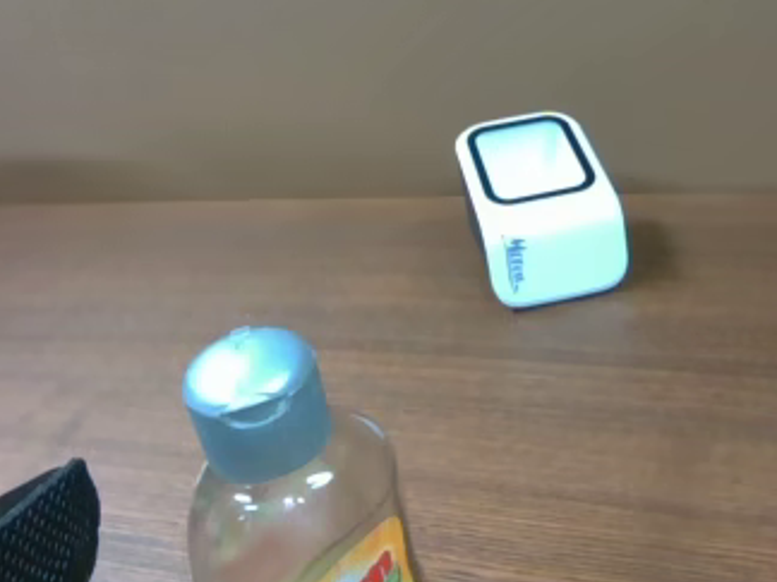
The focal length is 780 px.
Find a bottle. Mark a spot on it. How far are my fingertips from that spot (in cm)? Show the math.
Where the fingertips would meet: pixel (469, 508), depth ≈ 9.5 cm
Bottle: pixel (305, 573), depth ≈ 18.6 cm
Ahead = object depth − fingertip depth = 18.6 − 9.5 = 9.1 cm
Right of the fingertips ≈ -4.0 cm
Down from the fingertips ≈ 4.9 cm
Distance = √(ahead² + right² + down²) = √(9.1² + (-4.0)² + 4.9²) = 11.1 cm
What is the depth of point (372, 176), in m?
0.697
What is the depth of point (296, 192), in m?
0.728
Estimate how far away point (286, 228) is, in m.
0.665
